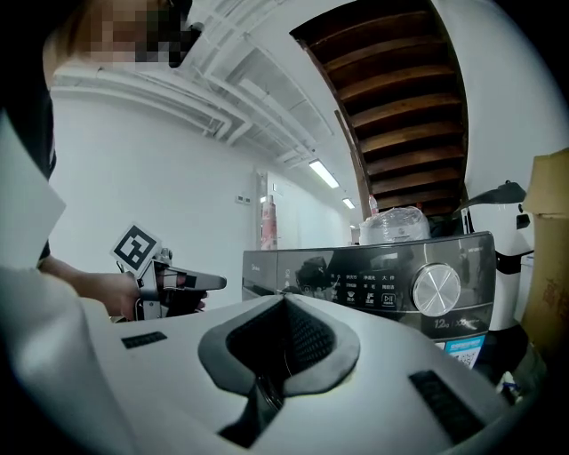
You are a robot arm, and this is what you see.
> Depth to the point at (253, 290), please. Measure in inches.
14 in
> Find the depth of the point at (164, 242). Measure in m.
0.95 m
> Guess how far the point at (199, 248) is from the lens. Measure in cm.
119 cm
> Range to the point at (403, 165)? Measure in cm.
106 cm
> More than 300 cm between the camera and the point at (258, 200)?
no
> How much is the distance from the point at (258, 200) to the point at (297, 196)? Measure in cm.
102 cm
